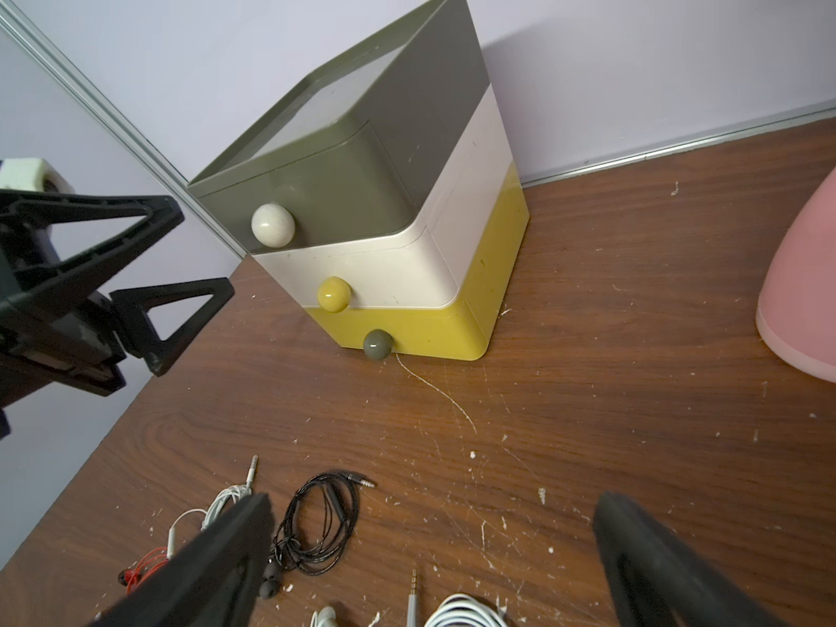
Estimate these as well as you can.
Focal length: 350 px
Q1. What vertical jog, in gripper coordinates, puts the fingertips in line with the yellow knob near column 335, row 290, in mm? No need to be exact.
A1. 25mm down

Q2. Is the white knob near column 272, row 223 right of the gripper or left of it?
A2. left

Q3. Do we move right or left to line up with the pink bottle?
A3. right

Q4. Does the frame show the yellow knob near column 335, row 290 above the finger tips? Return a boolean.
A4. true

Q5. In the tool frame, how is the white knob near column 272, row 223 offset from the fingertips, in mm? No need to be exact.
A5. 105mm left, 33mm up, 182mm forward

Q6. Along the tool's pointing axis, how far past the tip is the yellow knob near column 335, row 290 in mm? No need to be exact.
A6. 206mm

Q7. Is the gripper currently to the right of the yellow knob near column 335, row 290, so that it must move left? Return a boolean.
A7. true

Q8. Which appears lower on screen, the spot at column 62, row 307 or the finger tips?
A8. the finger tips

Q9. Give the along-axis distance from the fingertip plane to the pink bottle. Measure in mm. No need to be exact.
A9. 103mm

